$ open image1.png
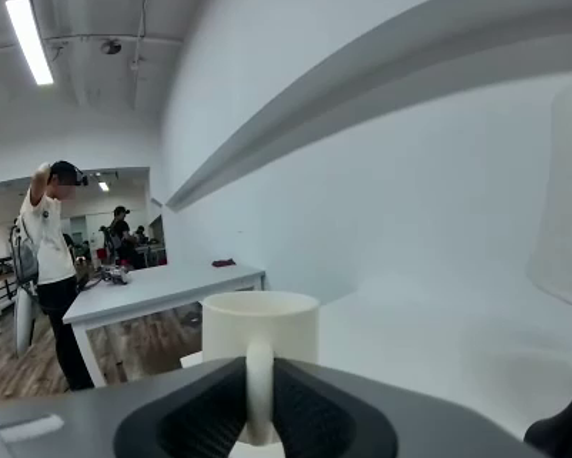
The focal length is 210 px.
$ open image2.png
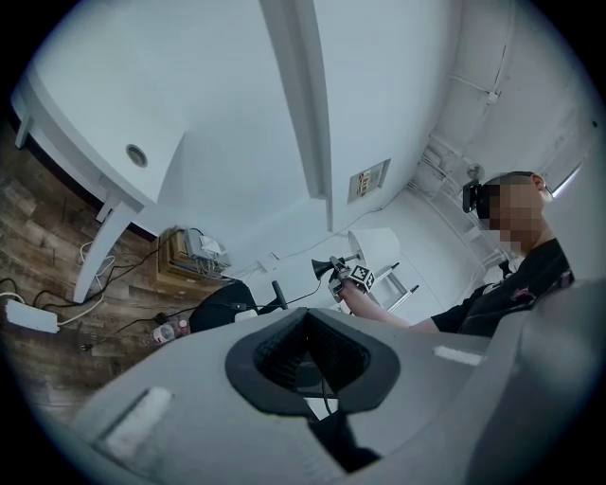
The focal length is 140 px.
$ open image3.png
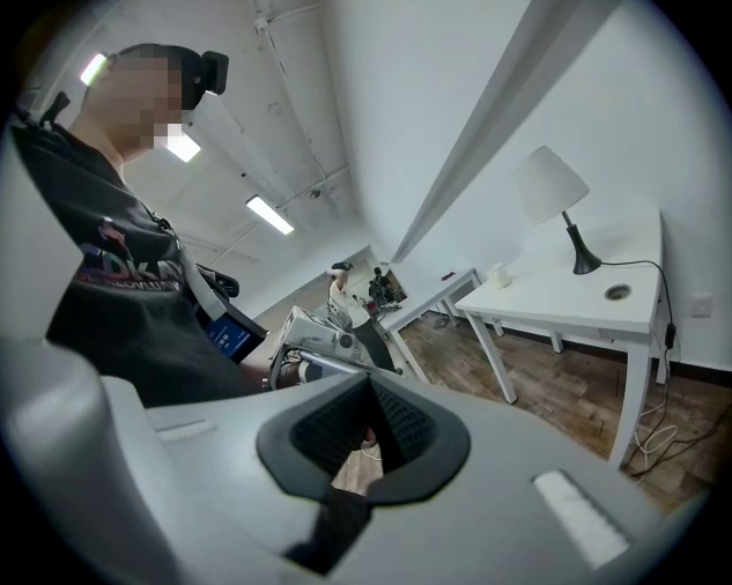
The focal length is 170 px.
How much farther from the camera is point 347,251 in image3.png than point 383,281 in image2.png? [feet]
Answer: 7.9 feet
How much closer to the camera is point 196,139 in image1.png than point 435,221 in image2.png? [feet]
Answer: 1.0 feet
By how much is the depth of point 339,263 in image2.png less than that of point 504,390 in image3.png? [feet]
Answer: 0.7 feet
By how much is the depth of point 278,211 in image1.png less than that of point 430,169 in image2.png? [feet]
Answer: 1.5 feet
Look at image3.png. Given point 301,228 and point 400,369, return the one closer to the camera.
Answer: point 400,369
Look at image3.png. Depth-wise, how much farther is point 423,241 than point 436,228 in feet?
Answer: 1.6 feet
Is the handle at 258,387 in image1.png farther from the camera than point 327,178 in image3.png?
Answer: no
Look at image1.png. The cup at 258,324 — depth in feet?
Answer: 0.3 feet
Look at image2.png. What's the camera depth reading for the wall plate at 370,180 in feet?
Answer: 4.7 feet
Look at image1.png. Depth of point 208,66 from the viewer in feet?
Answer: 4.1 feet
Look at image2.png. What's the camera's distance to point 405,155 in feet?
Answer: 4.3 feet
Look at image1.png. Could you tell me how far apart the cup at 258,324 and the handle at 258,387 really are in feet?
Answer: 0.1 feet
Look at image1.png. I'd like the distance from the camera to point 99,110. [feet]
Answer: 7.7 feet
